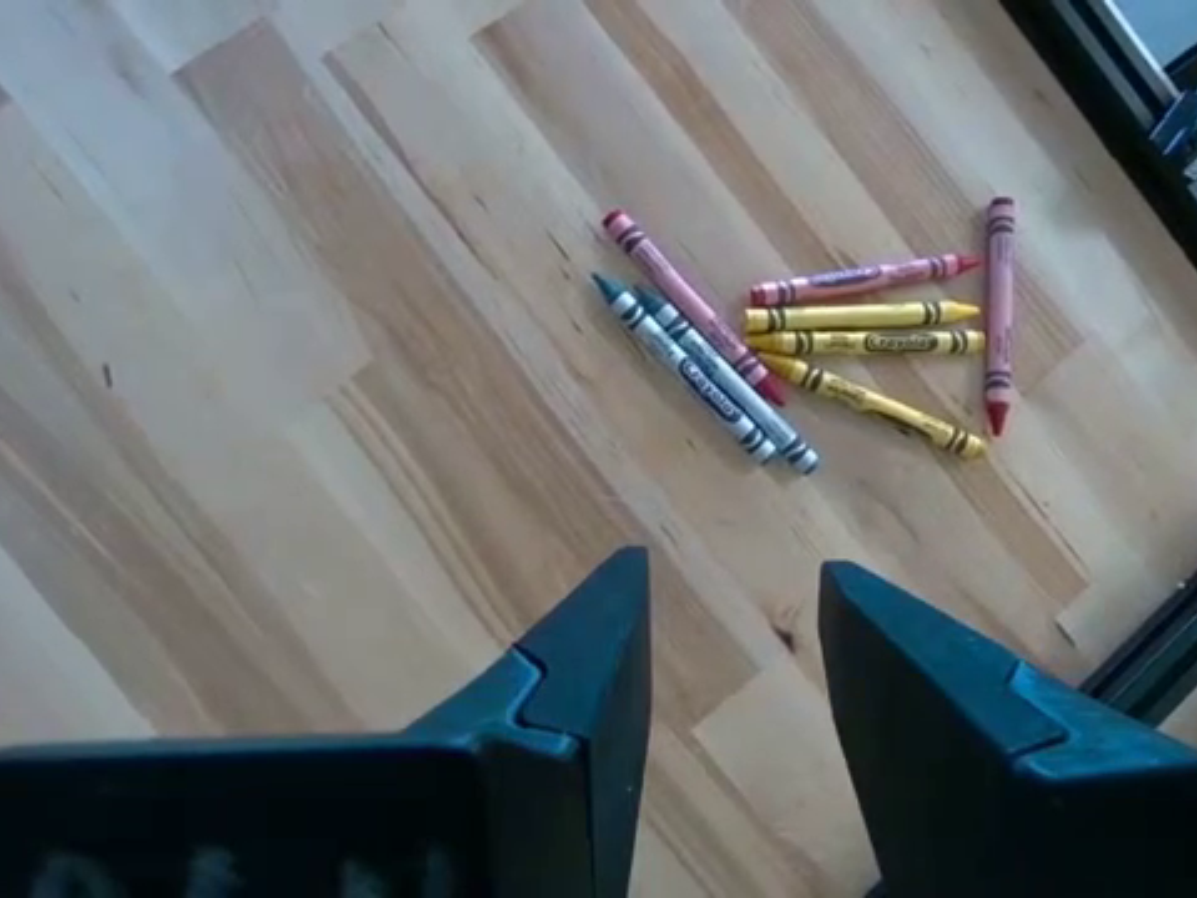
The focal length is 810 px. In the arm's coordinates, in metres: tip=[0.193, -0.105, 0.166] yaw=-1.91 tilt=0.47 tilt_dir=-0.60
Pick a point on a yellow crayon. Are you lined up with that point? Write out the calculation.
Yellow crayon: at (791, 370)
Where the gripper would land: (645, 551)
Error right in the picture ≈ 0.052 m
Error up in the picture ≈ 0.065 m
Picture right, in the arm's axes = (cos(yaw), sin(yaw)) = (cos(-1.91), sin(-1.91)) = (-0.333, -0.943)
Picture up, in the arm's axes = (-sin(yaw), cos(yaw)) = (0.943, -0.333)
Move = error right * picture right + error up * picture up = 0.052 * (-0.333, -0.943) + 0.065 * (0.943, -0.333) = (0.044, -0.071) m
Target = tip + move = (0.193, -0.105) + (0.044, -0.071) = (0.237, -0.176) m
Distance to move = sqrt(0.044^2 + (-0.071)^2) = 0.084 m
Lined up (within 0.02 m)? 0.084 >= 0.02, so no
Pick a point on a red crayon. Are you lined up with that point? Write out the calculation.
Red crayon: at (624, 228)
Where the gripper would land: (645, 551)
Error right in the picture ≈ -0.009 m
Error up in the picture ≈ 0.113 m
Picture right, in the arm's axes = (cos(yaw), sin(yaw)) = (cos(-1.91), sin(-1.91)) = (-0.333, -0.943)
Picture up, in the arm's axes = (-sin(yaw), cos(yaw)) = (0.943, -0.333)
Move = error right * picture right + error up * picture up = -0.009 * (-0.333, -0.943) + 0.113 * (0.943, -0.333) = (0.110, -0.029) m
Target = tip + move = (0.193, -0.105) + (0.110, -0.029) = (0.303, -0.134) m
Distance to move = sqrt(0.110^2 + (-0.029)^2) = 0.114 m
Lined up (within 0.02 m)? 0.114 >= 0.02, so no
